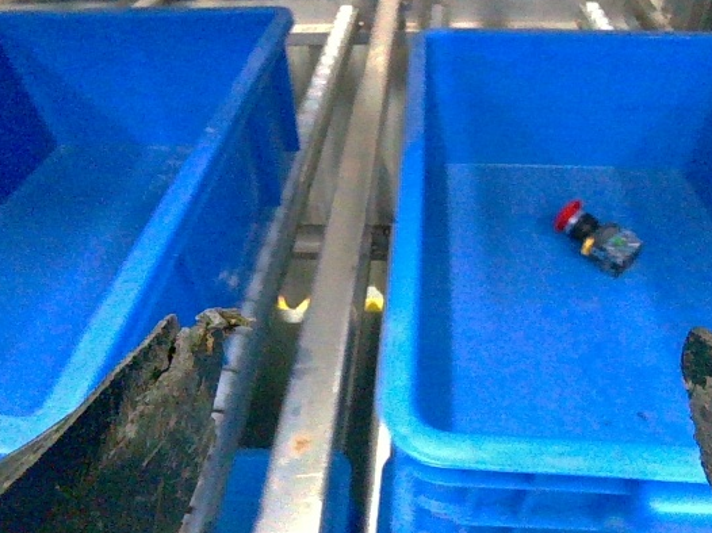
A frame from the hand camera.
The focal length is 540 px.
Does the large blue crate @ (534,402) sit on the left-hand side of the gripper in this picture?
No

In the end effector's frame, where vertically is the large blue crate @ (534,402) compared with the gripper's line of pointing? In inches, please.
Down by 10.6 inches

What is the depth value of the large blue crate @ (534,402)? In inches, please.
Around 16.8 inches

